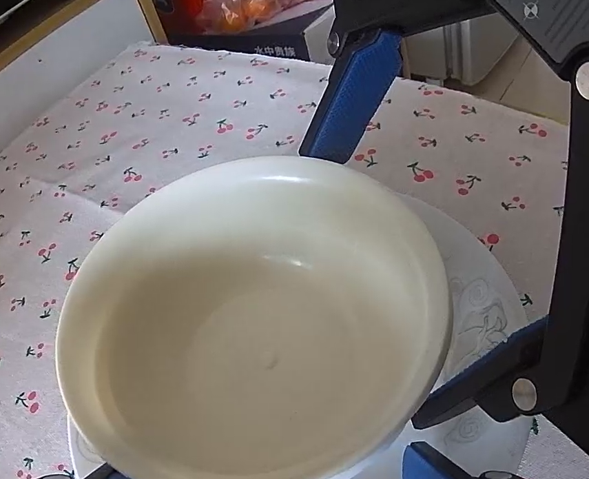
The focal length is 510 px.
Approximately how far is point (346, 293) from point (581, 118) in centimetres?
10.3

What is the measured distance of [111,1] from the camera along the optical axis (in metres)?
0.53

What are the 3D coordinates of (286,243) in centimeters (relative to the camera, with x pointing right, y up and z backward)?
(-0.3, -0.1, -18.5)

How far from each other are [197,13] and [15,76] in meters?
0.35

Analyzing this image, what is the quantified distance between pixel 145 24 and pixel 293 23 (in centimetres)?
20.7

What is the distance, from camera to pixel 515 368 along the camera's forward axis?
0.331 ft

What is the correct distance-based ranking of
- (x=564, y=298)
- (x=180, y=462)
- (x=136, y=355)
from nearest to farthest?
(x=564, y=298) → (x=180, y=462) → (x=136, y=355)

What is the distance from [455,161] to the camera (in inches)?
11.65

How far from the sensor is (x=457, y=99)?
34.0 centimetres

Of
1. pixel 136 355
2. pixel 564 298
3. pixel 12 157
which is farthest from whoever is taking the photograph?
pixel 12 157

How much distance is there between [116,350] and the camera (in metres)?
0.15

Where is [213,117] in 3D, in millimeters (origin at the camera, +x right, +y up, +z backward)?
(-61, 96, -389)

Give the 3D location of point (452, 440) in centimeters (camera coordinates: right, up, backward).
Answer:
(5.7, -6.9, -16.5)

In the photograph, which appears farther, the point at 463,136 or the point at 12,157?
the point at 12,157

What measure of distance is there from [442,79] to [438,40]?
0.285 ft

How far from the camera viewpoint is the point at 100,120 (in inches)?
17.21

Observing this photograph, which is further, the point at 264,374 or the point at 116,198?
the point at 116,198

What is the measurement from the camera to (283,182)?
0.604 ft

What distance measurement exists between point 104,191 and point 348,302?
0.25 meters

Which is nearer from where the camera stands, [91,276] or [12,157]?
[91,276]

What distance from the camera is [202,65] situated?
45.3cm

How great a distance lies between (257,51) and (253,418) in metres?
0.65

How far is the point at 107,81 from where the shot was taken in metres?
0.49
